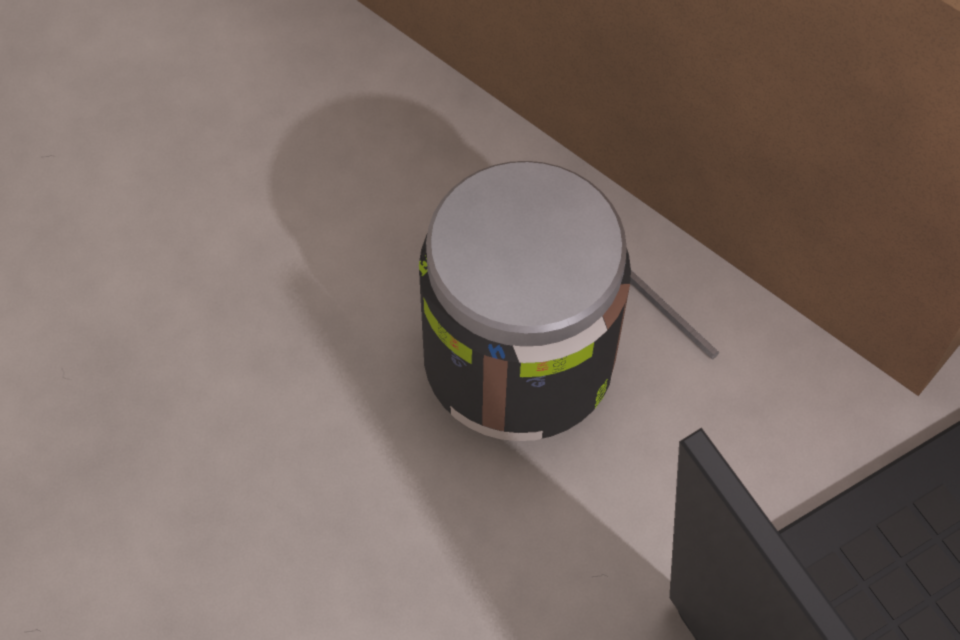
Q1. Using depth, how far is the jar located at (523, 299) from pixel (939, 361)? (in meters) Round it.
A1. 0.19 m.

Q2. How far is pixel (406, 296) from where the picture was taken? (in meters) Round it.
A2. 0.70 m.

Q3. Determine whether the jar located at (523, 299) or pixel (818, 304) is closer to the camera.
A3. The jar located at (523, 299).

Q4. What depth would a depth sensor at the camera report for pixel (557, 430)? (in meters) Round it.
A4. 0.66 m.

Q5. Give the depth of pixel (417, 286) relative to the camera. (in meters) Round it.
A5. 0.70 m.

Q6. Depth of pixel (369, 338) from the viewer? (in meters) Round it.
A6. 0.69 m.

Q7. From the camera, how far is pixel (348, 295)? (in meters) Round it.
A7. 0.70 m.

